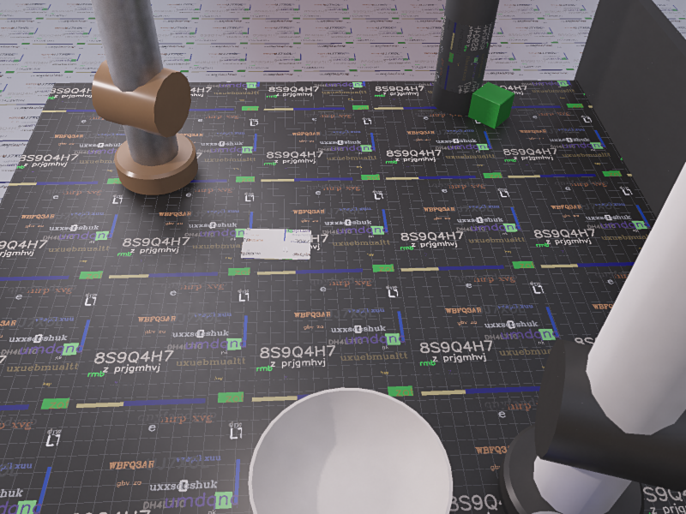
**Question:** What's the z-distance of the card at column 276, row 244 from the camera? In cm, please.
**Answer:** Roughly 83.3 cm.

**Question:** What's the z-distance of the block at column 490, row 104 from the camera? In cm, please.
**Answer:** Roughly 100.4 cm.

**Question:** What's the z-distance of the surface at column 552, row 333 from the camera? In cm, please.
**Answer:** Roughly 74.8 cm.

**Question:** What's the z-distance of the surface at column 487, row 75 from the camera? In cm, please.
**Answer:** Roughly 266.4 cm.

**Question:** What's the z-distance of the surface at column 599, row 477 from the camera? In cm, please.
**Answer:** Roughly 51.1 cm.

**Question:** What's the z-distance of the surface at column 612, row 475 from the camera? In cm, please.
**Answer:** Roughly 49.2 cm.

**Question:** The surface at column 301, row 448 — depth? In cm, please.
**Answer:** Roughly 62.9 cm.

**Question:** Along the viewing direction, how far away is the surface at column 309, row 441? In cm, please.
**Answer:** Roughly 63.4 cm.

